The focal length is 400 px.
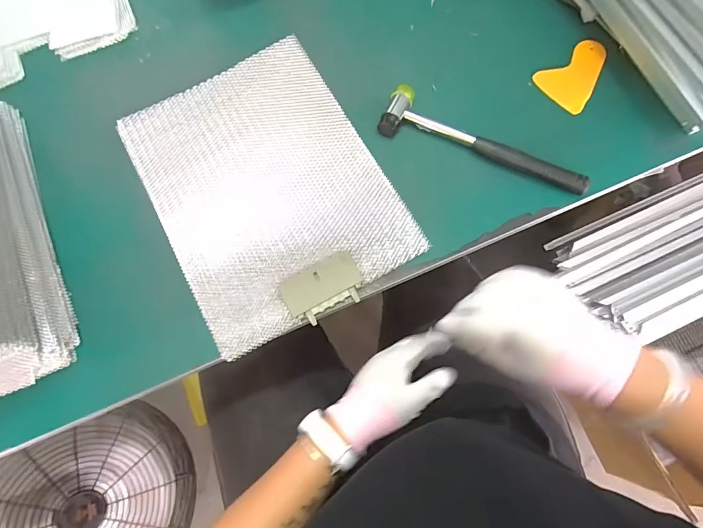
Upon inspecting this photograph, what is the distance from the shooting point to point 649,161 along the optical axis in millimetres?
471

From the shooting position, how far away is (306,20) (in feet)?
1.732

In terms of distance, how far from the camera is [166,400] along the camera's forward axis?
36.98 inches

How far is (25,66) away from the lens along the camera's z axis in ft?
1.715

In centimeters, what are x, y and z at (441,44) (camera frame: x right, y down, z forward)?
(11.3, -27.8, 50.4)

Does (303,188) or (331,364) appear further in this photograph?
(331,364)

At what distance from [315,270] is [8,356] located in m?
0.292

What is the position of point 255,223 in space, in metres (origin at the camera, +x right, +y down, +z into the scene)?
(-0.110, -0.046, 0.456)

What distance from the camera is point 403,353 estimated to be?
1.444 feet

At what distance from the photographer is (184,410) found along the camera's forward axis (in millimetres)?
965

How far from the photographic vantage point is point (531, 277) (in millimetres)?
380

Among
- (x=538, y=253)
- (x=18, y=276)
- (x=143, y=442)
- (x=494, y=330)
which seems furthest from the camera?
(x=143, y=442)

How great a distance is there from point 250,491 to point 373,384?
0.515 ft

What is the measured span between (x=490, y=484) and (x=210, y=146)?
45.0cm

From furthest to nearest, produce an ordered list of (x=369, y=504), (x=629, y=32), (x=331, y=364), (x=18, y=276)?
(x=331, y=364)
(x=629, y=32)
(x=18, y=276)
(x=369, y=504)

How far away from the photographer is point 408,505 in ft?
0.868

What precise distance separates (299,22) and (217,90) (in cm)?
14.5

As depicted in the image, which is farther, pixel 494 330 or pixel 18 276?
pixel 18 276

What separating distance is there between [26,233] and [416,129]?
45.2cm

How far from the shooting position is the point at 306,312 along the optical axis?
1.398 ft

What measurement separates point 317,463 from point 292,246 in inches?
8.79

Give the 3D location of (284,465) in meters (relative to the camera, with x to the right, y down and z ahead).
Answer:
(-0.067, 0.200, 0.396)

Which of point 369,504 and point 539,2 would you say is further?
point 539,2
